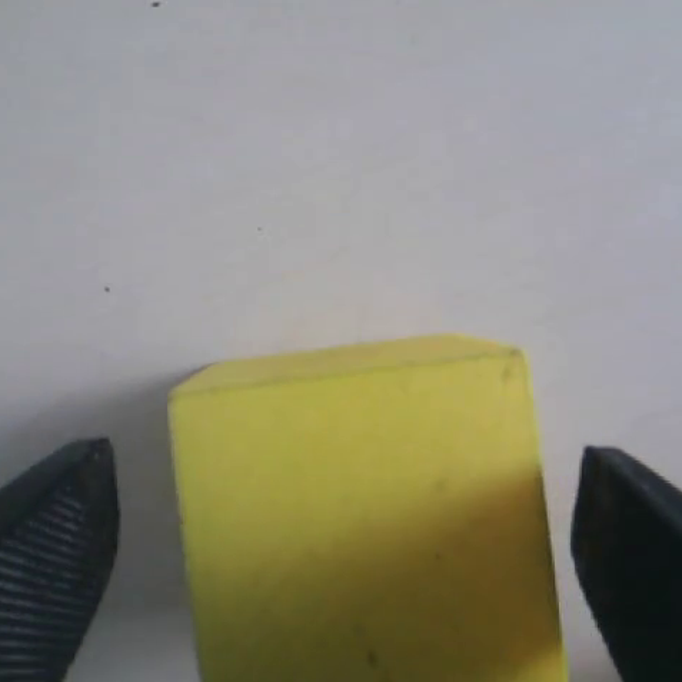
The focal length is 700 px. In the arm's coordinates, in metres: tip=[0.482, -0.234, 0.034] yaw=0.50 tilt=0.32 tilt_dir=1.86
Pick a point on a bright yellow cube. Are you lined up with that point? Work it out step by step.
Bright yellow cube: pixel (365, 518)
Where the gripper would land: (357, 494)
Offset right in the picture ≈ 0.001 m
Offset up in the picture ≈ 0.000 m
Picture right, in the arm's axes = (cos(yaw), sin(yaw)) = (cos(0.50), sin(0.50)) = (0.878, 0.479)
Picture up, in the arm's axes = (-sin(yaw), cos(yaw)) = (-0.479, 0.878)
Move = offset right * picture right + offset up * picture up = 0.001 * (0.878, 0.479) + 0.000 * (-0.479, 0.878) = (0.001, 0.000) m
Target = tip + move = (0.482, -0.234) + (0.001, 0.000) = (0.483, -0.234) m
Distance to move = sqrt(0.001^2 + 0.000^2) = 0.001 m
Lined up (within 0.02 m)? 0.001 < 0.02, so yes
